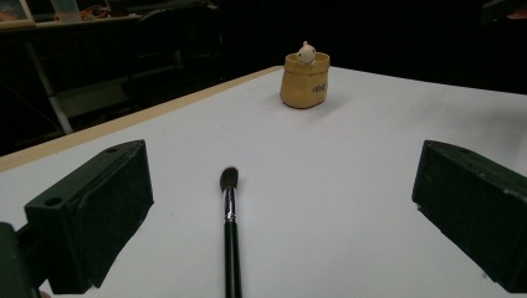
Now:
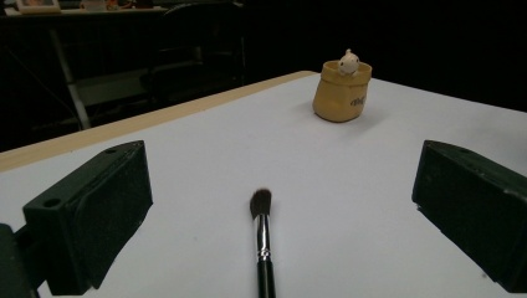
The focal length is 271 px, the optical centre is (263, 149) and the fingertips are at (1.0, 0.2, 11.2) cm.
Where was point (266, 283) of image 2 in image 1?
[231, 241]
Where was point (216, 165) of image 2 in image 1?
[192, 153]
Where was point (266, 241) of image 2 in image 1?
[232, 207]
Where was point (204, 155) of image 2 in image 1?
[181, 146]
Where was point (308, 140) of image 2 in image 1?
[276, 126]
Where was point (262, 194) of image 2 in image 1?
[229, 171]
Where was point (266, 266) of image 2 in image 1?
[232, 227]
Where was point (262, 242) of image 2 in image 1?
[229, 209]
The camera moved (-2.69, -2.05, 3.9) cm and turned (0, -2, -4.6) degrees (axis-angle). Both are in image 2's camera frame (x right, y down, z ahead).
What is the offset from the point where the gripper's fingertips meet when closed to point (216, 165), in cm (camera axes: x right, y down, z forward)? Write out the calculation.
Same point in image 1: (192, 153)
Lens distortion: small
With the camera's turn undone = (192, 153) rotated by (0, 2, 4.6) degrees = (202, 148)
Disparity in y = 148 - 165 = -17 px
Pixels from centre = 148 - 149 = -1 px
Depth = (focal length · move down - pixels from centre · move ahead) / disparity = (271 · (-2.05) - (-1) · 3.9) / (-17) = (-555.55 - (-3.9)) / (-17) = -551.65 / (-17) = 32.4 cm
Right of the camera = (x - centre x) · depth / focal length = (216 - 263) · 32.4 / 271 = -5.6 cm
Down from the camera = (y - centre y) · depth / focal length = (165 - 149) · 32.4 / 271 = 1.9 cm
Offset = (right, down, depth) - fingertips = (-5.6, 1.9, 32.4) - (1.0, 0.2, 11.2) = (-6.6, 1.7, 21.2) cm
Between the fingers? no
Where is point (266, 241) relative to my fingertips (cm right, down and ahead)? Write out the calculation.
Same point in image 1: (232, 207)
Lens distortion: small
With the camera's turn undone = (232, 207) rotated by (0, 2, 4.6) degrees = (237, 205)
Disparity in y = 205 - 241 = -36 px
Pixels from centre = 205 - 149 = 56 px
Depth = (focal length · move down - pixels from centre · move ahead) / disparity = (271 · (-2.05) - 56 · 3.9) / (-36) = (-555.55 - 218.4) / (-36) = -773.95 / (-36) = 21.5 cm
Right of the camera = (x - centre x) · depth / focal length = (266 - 263) · 21.5 / 271 = 0.2 cm
Down from the camera = (y - centre y) · depth / focal length = (241 - 149) · 21.5 / 271 = 7.3 cm
Offset = (right, down, depth) - fingertips = (0.2, 7.3, 21.5) - (1.0, 0.2, 11.2) = (-0.8, 7.1, 10.3) cm
Between the fingers? no
